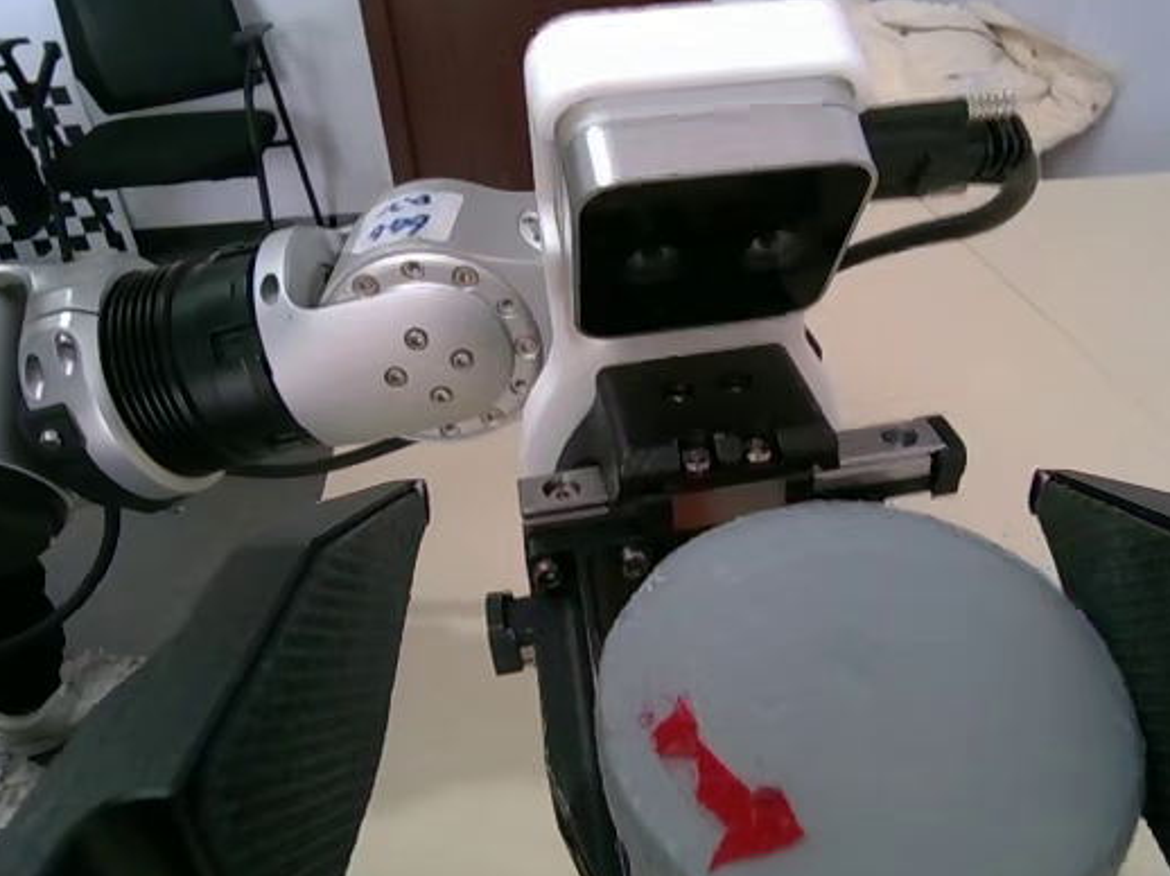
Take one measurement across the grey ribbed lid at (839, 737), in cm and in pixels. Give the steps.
Actual size ≈ 4.6 cm
Opposite edges: (597, 737), (1139, 737)
Apparent size = 1139 - 597 = 542 px
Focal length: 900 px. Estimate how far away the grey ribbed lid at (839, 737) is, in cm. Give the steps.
Depth = focal length · actual size / apparent size = 900 · 4.6 / 542 = 7.6 cm
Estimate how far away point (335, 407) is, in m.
0.223
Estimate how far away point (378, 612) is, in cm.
8.4
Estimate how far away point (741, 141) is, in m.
0.109
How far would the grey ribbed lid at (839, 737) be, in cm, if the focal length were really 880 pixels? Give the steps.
Depth = focal length · actual size / apparent size = 880 · 4.6 / 542 = 7.5 cm
